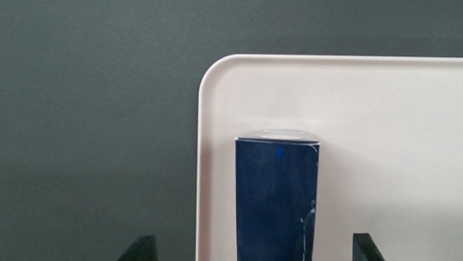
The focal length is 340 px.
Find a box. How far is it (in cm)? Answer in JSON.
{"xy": [276, 218], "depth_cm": 20.7}
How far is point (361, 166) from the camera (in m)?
0.311
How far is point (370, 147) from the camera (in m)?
0.310
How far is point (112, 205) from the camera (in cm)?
32.7
